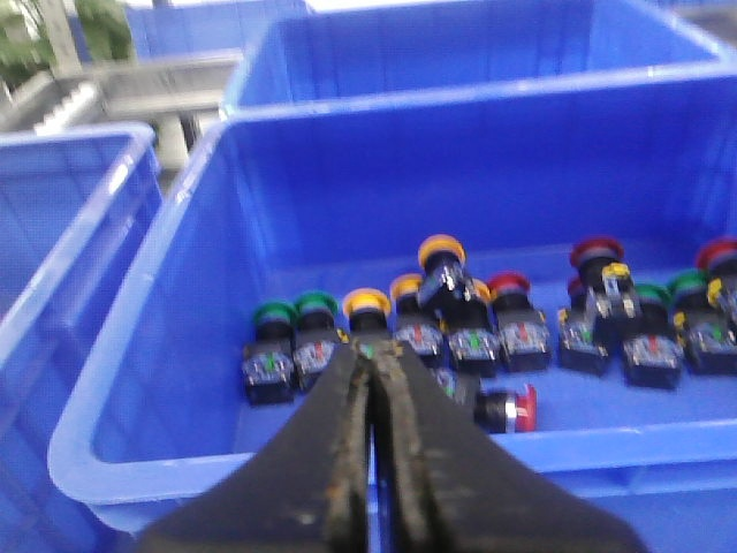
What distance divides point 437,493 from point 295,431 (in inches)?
1.06

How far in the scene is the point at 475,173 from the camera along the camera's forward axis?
1.569 ft

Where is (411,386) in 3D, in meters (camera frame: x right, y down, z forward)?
(0.007, 0.023, 0.096)

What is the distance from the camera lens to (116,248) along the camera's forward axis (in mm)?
349

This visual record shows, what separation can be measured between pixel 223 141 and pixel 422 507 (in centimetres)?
41.5

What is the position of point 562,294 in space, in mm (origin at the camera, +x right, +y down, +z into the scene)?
(165, 35, 487)

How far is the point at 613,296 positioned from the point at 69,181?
1.375 ft

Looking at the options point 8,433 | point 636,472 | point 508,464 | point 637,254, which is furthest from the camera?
point 637,254

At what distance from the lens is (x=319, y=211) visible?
49.5cm

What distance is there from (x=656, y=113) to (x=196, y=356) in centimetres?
39.5

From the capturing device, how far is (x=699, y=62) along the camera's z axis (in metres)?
0.468

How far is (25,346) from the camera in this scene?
276mm

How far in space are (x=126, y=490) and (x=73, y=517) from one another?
14.3cm

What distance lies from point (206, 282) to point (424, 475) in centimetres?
32.1

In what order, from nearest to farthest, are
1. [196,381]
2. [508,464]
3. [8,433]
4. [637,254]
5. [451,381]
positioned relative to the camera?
1. [508,464]
2. [8,433]
3. [196,381]
4. [451,381]
5. [637,254]

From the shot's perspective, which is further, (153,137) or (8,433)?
(153,137)

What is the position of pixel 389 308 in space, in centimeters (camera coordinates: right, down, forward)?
(1.7, 4.6, 47.4)

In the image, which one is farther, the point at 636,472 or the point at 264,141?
the point at 264,141

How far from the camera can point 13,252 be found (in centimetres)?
48.5

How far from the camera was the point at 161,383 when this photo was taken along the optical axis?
28.6 cm

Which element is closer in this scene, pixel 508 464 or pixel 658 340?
pixel 508 464

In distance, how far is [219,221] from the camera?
0.415 metres

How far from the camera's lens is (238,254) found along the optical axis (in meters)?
0.459
